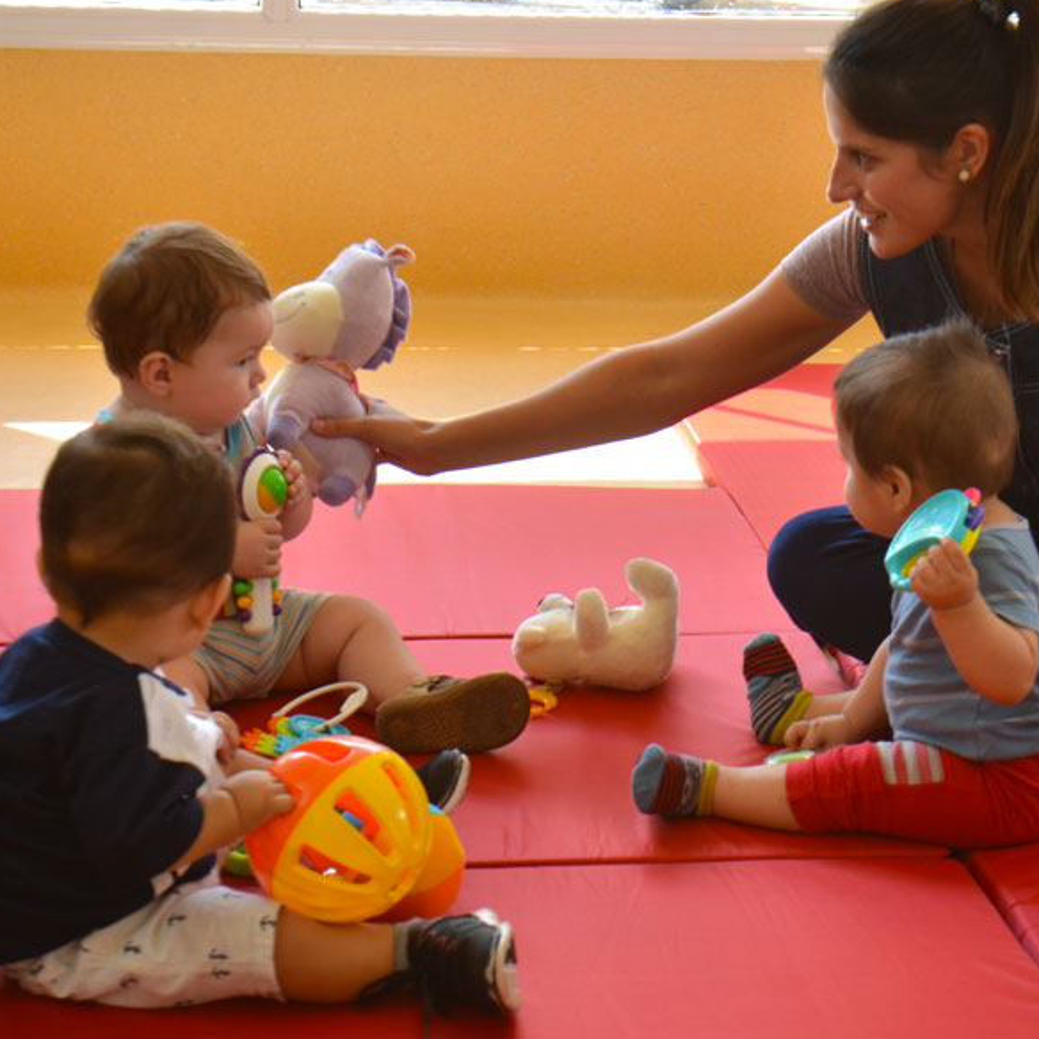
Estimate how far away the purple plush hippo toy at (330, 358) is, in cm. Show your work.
Endpoints: (376, 241), (320, 501)
Physical size ≈ 32.3 cm
Size in pixels = √((376 - 320)² + (501 - 241)²) = 266 px
Focal length ≈ 1750 px
Depth = focal length × physical size / size in pixels = 1750 × 32.3 / 266 = 212.5 cm
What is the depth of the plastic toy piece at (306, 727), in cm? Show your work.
Endpoints: (244, 740), (366, 700)
Physical size ≈ 14.7 cm
Size in pixels = √((366 - 244)² + (740 - 700)²) = 128 px
Depth = focal length × physical size / size in pixels = 1750 × 14.7 / 128 = 201.0 cm
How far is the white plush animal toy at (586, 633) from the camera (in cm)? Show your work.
Endpoints: (513, 634), (678, 634)
Physical size ≈ 20.7 cm
Size in pixels = 678 - 513 = 165 px
Depth = focal length × physical size / size in pixels = 1750 × 20.7 / 165 = 219.5 cm
